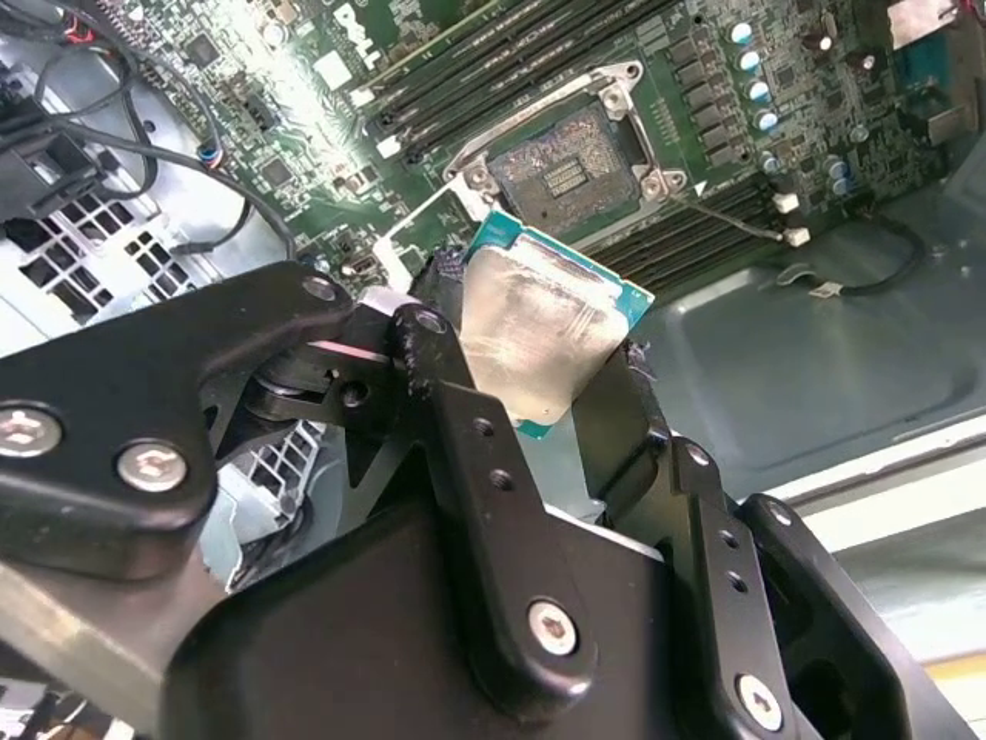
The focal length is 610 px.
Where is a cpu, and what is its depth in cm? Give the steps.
Location: (532, 330)
Opposite edges: (464, 264), (597, 370)
Apparent size = sqrt((597 - 464)^2 + (370 - 264)^2) = 170 px
True size: about 4.2 cm
Depth = focal length * true size / apparent size = 610 * 4.2 / 170 = 15.1 cm
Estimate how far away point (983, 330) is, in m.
0.22
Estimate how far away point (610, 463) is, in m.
0.13
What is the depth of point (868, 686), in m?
0.08
